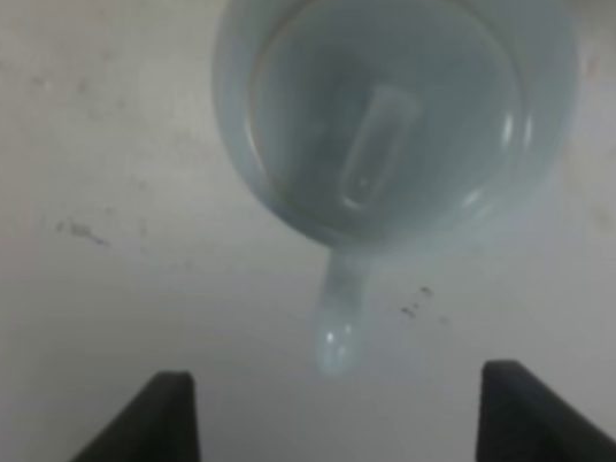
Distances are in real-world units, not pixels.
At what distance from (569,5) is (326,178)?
0.08m

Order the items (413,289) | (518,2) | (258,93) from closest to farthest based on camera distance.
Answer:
1. (518,2)
2. (258,93)
3. (413,289)

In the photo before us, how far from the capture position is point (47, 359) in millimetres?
266

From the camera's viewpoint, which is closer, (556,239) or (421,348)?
(556,239)

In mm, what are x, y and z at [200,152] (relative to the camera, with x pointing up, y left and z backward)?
(24, 33, -212)

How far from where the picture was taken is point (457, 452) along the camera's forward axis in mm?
255

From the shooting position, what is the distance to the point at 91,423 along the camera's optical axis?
280 mm

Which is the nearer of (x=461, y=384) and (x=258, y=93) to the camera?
(x=258, y=93)

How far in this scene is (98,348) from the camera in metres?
0.26

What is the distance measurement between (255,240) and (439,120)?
0.07m

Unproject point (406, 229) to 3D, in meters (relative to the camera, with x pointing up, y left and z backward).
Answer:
(0.001, -0.030, -0.213)

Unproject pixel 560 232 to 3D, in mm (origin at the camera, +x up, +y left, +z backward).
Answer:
(0, -74, -205)

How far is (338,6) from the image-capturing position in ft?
0.59

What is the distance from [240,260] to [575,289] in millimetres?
104

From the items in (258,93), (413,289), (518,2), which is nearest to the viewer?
(518,2)

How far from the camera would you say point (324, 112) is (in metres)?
0.19

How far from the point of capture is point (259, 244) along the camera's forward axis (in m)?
0.23

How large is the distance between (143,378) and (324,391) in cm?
6.8

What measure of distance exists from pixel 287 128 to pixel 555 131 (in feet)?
0.24

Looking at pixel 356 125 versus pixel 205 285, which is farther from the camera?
pixel 205 285

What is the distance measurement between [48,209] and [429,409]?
146 mm

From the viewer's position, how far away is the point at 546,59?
0.18 m

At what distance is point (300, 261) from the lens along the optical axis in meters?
0.23
